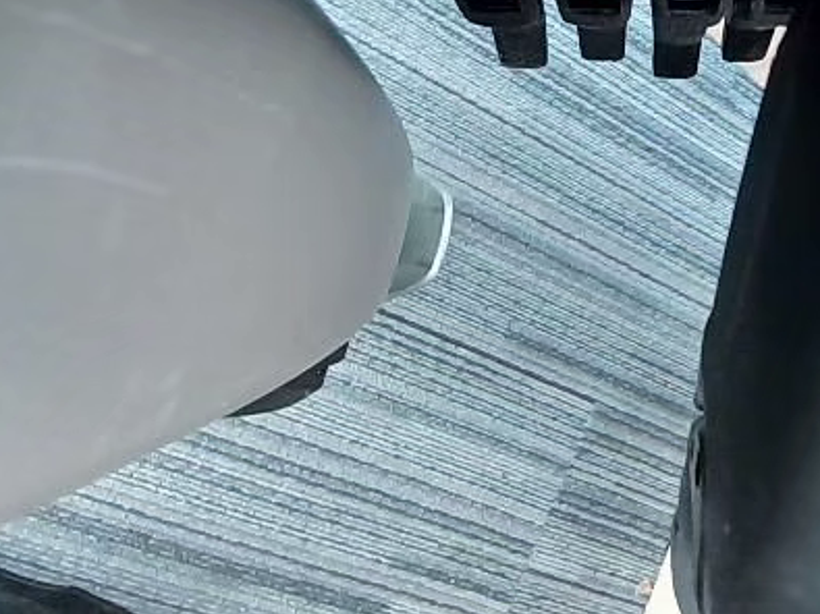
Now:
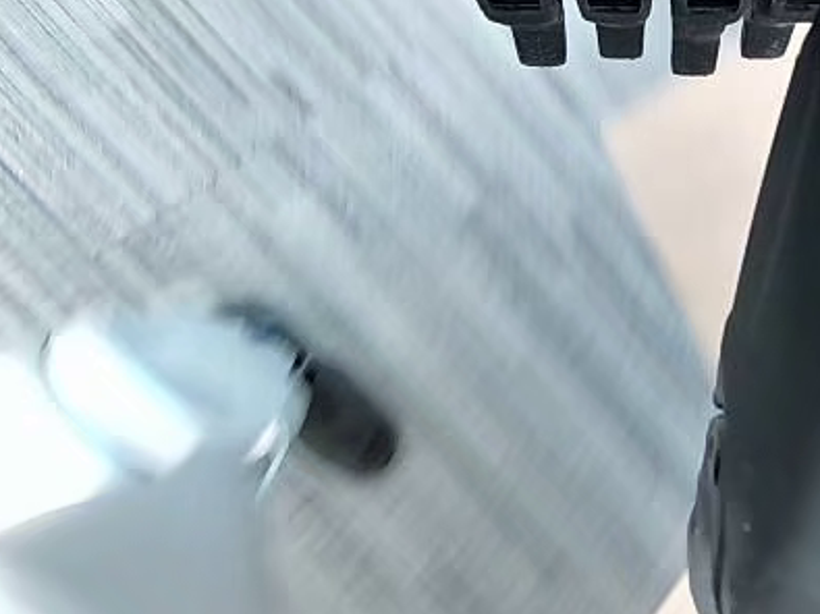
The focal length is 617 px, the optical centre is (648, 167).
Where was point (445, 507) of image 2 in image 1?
[506, 294]
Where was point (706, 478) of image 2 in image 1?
on the gripper
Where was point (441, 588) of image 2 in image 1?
[531, 370]
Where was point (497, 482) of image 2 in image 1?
[552, 258]
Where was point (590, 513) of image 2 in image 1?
[662, 265]
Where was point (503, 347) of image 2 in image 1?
[508, 121]
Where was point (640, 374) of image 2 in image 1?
[670, 117]
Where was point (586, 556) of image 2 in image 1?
[672, 307]
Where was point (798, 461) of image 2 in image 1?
on the gripper
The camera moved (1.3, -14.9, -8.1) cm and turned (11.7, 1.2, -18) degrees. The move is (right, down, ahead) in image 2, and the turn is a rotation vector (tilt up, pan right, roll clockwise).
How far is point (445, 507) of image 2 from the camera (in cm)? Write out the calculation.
Match in image 1: (506, 294)
Lens distortion: small
Without the rotation = (506, 294) rotated by (-11.7, -1.2, 18) degrees = (429, 375)
Disparity in y = 375 - 507 = -132 px
Pixels from centre = 375 - 167 = 208 px
Depth = (focal length · move down - pixels from centre · move ahead) / disparity = (617 · (-14.9) - 208 · (-8.1)) / (-132) = (-9193.3 - (-1684.8)) / (-132) = -7508.5 / (-132) = 56.9 cm
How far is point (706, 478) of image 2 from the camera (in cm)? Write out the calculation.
Match in image 1: it moves with the camera, so can't triangulate
Depth ≈ 7.9 cm
